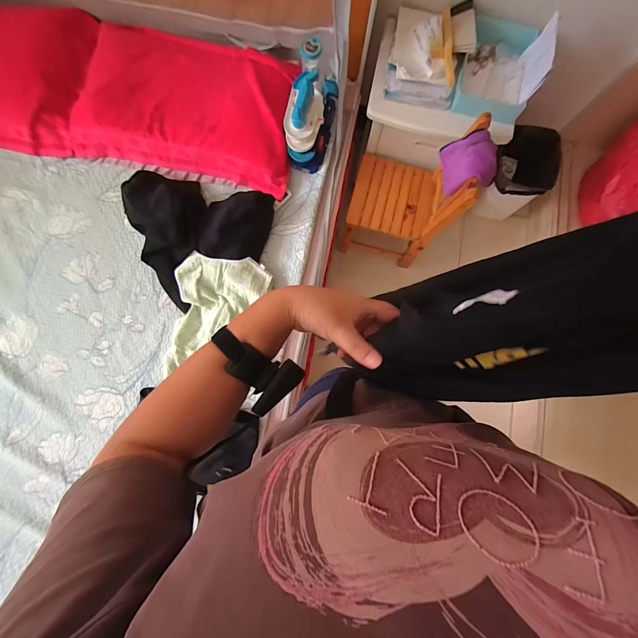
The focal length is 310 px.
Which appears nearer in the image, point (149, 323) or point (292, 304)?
point (292, 304)

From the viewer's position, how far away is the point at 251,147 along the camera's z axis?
94.0 centimetres

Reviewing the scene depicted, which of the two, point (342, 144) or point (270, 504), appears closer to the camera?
point (270, 504)

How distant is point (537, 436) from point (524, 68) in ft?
3.803

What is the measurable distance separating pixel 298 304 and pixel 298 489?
0.198 m

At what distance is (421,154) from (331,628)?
1180 mm

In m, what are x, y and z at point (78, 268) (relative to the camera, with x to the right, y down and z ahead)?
(-0.751, -0.159, 0.962)

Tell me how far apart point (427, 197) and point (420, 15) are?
485 millimetres

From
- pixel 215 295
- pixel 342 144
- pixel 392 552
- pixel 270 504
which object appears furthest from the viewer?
pixel 342 144

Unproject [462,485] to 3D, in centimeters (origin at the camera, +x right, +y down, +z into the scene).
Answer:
(7.8, 9.0, 16.7)

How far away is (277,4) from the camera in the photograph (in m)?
0.851

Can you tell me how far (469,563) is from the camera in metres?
0.139

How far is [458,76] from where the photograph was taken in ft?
2.955

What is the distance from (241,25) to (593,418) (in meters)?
1.500

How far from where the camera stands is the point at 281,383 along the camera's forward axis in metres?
0.354

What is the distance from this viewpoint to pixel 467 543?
0.475ft

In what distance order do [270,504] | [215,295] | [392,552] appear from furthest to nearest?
[215,295]
[270,504]
[392,552]

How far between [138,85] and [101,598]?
1.214 metres

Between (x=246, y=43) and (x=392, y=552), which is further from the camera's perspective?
(x=246, y=43)

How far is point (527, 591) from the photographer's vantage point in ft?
0.432

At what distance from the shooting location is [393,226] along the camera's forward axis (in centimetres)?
105.2

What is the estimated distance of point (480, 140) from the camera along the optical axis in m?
0.828

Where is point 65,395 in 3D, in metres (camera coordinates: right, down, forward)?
(-0.735, 0.222, 0.892)
